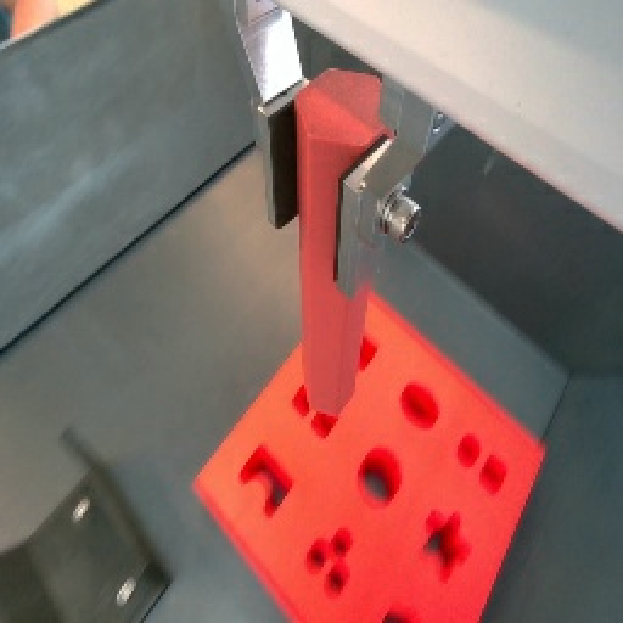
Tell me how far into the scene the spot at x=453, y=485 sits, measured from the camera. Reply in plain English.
The distance between the lens and the spot at x=453, y=485 is 34 cm.
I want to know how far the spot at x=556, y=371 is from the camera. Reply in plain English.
The depth of the spot at x=556, y=371 is 44 cm.
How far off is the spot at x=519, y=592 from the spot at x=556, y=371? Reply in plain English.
The distance separating the spot at x=556, y=371 and the spot at x=519, y=592 is roughly 21 cm.
